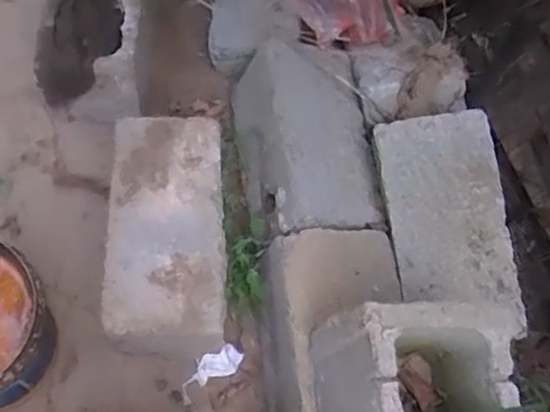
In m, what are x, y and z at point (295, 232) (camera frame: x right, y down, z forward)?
(0.033, 0.044, 1.050)

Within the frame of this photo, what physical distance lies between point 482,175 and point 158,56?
0.722 m

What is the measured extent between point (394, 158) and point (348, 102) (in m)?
0.173

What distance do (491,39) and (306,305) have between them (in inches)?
30.05

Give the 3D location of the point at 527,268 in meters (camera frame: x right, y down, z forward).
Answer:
(0.479, 0.118, 1.220)

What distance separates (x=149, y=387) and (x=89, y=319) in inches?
6.46

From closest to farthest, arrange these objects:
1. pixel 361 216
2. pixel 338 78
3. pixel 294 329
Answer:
pixel 294 329, pixel 361 216, pixel 338 78

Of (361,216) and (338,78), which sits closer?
(361,216)

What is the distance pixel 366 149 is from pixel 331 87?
0.141 metres

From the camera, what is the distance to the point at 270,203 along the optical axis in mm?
1147

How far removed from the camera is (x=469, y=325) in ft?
2.725

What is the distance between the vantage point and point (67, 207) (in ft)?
3.973

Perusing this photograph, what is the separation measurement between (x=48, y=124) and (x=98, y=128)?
11.1 cm

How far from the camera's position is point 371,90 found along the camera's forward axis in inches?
44.98

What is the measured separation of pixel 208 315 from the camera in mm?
953

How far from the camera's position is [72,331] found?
1.103 meters

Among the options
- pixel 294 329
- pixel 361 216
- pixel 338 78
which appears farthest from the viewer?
pixel 338 78

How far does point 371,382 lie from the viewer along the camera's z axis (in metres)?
0.785

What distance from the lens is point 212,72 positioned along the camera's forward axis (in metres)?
1.372

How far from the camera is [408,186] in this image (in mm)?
1066

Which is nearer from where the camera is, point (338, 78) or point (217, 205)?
point (217, 205)

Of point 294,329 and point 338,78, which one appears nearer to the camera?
point 294,329

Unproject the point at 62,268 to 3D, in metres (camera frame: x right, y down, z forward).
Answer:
(-0.395, 0.115, 1.141)
